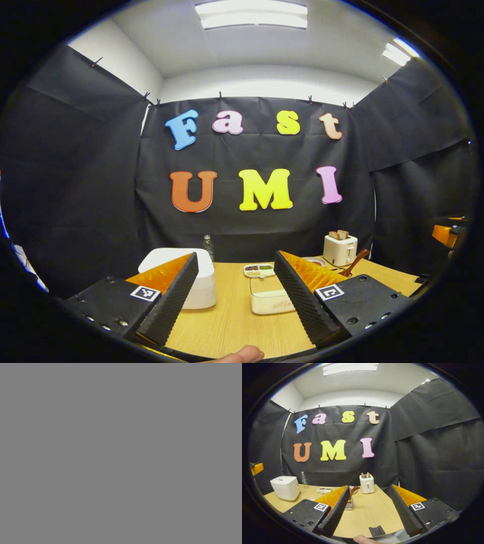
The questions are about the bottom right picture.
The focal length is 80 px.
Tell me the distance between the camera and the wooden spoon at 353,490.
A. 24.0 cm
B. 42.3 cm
B
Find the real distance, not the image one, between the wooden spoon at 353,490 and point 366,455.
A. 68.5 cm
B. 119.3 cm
A
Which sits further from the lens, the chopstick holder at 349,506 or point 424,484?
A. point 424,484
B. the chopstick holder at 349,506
A
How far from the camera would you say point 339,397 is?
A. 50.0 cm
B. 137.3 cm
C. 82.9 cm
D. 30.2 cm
B
